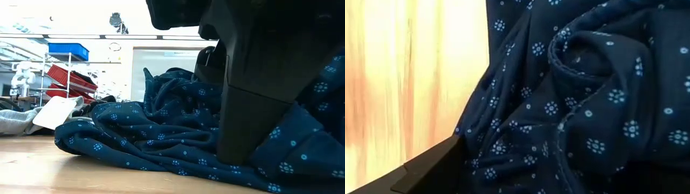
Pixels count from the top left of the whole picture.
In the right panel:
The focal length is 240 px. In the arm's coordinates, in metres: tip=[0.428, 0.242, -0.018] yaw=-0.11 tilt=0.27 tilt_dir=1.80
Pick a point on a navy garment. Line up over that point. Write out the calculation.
Navy garment: at (605, 82)
Where the gripper would land: (532, 146)
Error right in the picture ≈ 0.021 m
Error up in the picture ≈ 0.029 m
Picture right, in the arm's axes = (cos(yaw), sin(yaw)) = (cos(-0.11), sin(-0.11)) = (0.994, -0.110)
Picture up, in the arm's axes = (-sin(yaw), cos(yaw)) = (0.110, 0.994)
Move = error right × picture right + error up × picture up = 0.021 × (0.994, -0.110) + 0.029 × (0.110, 0.994) = (0.024, 0.027) m
New position = tip + move = (0.428, 0.242) + (0.024, 0.027) = (0.452, 0.269) m
Length of the move = √(0.024² + 0.027²) = 0.036 m
Already lined up (within 0.02 m)? 0.036 ≥ 0.02, so no
